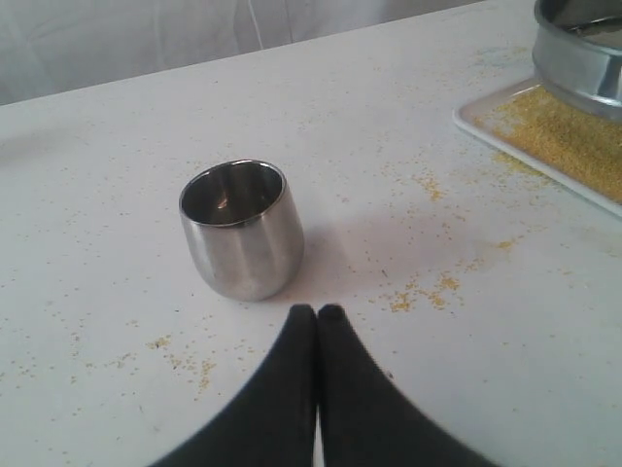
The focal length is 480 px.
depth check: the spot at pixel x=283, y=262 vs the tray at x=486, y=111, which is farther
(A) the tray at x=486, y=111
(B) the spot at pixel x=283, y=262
(A) the tray at x=486, y=111
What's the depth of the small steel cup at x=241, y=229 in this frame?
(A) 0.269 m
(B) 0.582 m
(A) 0.269 m
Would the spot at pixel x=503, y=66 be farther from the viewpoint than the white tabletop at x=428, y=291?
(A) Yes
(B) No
(A) Yes
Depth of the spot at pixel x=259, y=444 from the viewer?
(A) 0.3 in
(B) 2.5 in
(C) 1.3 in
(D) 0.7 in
(B) 2.5 in
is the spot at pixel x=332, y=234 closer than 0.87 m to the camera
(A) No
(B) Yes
(B) Yes
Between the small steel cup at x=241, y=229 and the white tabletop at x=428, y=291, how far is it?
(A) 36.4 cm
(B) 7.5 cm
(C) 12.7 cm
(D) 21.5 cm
(C) 12.7 cm
